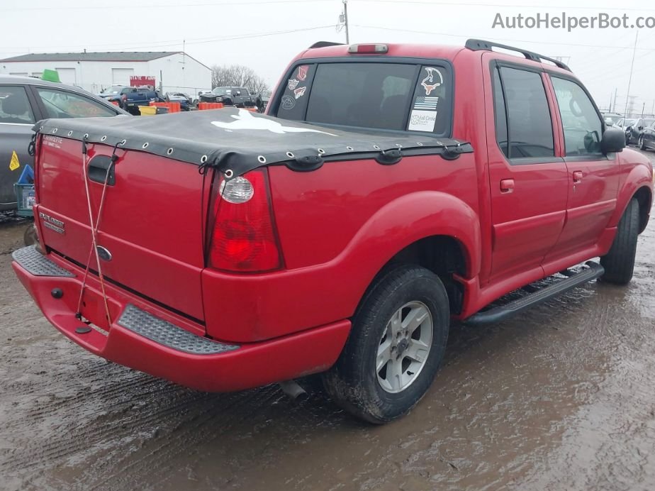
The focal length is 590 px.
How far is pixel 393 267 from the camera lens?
3.03 metres

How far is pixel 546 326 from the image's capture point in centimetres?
456

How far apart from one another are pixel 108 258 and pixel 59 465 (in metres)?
0.98

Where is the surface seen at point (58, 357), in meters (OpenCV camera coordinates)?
(-1.73, 0.72, 3.78)

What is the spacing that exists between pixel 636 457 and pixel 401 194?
1768 mm

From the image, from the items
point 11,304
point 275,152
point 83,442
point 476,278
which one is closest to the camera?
point 275,152

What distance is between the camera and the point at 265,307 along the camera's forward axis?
2325 mm

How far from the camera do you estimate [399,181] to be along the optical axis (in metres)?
2.79

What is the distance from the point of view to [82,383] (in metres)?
3.47

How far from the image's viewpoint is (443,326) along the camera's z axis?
3.23m

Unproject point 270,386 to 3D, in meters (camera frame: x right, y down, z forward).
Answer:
(-0.34, 0.84, 3.49)

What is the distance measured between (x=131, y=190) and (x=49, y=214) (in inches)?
36.3

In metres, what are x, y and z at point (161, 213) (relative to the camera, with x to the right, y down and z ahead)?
(-0.70, -0.13, 2.48)

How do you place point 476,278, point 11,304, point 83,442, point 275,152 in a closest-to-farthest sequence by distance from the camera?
point 275,152, point 83,442, point 476,278, point 11,304

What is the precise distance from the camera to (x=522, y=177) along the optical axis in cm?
360

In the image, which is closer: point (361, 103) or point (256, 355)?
point (256, 355)

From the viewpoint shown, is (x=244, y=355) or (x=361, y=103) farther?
(x=361, y=103)

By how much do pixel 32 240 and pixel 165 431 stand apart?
2937mm

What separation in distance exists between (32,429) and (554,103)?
3.84 metres

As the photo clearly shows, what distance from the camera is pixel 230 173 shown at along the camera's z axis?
2.24 metres

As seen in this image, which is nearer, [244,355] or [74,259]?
[244,355]

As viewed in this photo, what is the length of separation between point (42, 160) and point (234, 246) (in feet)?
5.29

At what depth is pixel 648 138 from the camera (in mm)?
23320
